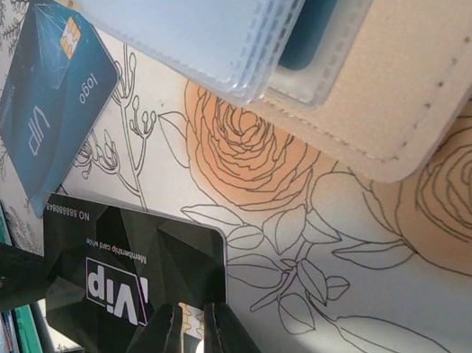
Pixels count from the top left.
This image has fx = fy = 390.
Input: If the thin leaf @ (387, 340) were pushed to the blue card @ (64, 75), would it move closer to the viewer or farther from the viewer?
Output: Farther.
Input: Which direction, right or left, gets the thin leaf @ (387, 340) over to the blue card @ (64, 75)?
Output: Left.
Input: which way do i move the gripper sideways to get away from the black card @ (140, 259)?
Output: Right.
